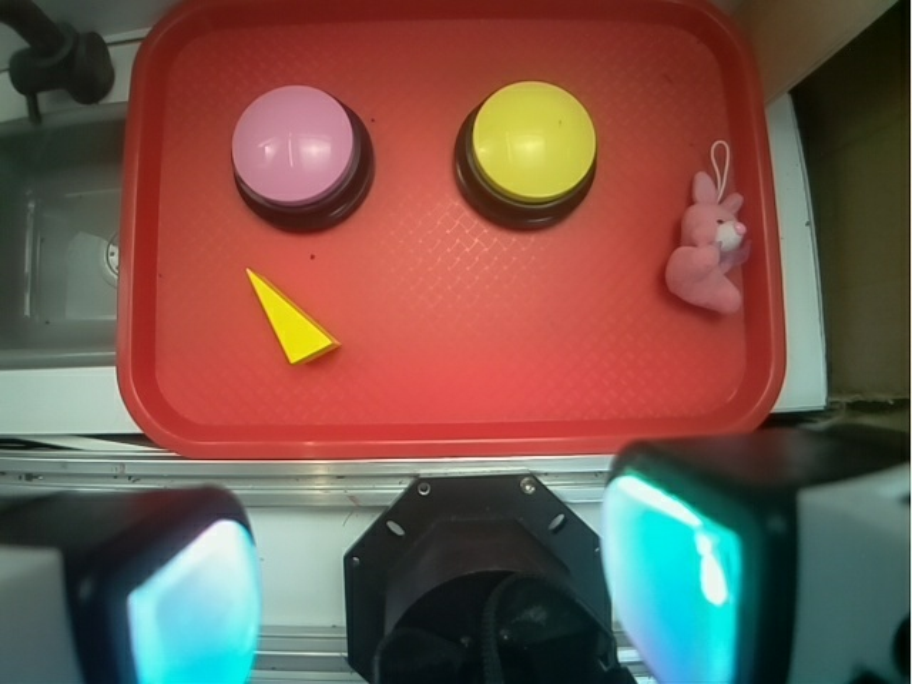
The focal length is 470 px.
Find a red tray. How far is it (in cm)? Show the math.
Position in the image: (456, 413)
Edge pixels: (121, 230), (775, 230)
Apparent size = 775 - 121 = 654 px
Physical size: about 41.8 cm
Depth = focal length * physical size / apparent size = 470 * 41.8 / 654 = 30.0 cm
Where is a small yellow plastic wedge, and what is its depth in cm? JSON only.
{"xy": [292, 321], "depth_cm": 28.5}
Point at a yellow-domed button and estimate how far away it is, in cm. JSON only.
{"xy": [535, 140], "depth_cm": 26.9}
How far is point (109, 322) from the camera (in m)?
0.31
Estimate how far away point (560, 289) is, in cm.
30.2
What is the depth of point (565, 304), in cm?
30.1
